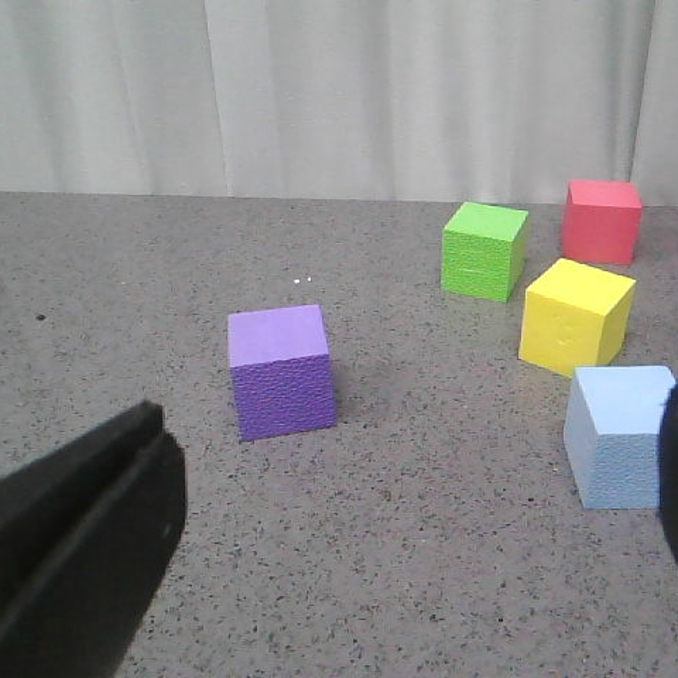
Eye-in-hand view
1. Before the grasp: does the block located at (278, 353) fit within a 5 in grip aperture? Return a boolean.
True
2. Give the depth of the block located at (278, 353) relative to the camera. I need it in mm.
423 mm.
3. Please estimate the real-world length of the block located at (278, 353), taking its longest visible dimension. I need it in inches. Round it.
3 in.
